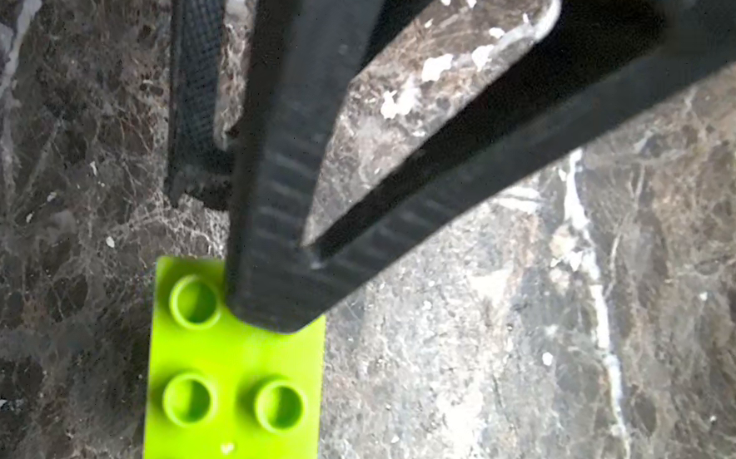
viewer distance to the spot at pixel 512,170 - 8.9 cm
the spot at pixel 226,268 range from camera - 8.7 cm
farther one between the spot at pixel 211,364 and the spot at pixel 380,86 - The spot at pixel 380,86
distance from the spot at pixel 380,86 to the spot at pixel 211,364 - 17.8 cm
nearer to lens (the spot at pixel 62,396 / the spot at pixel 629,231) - The spot at pixel 62,396
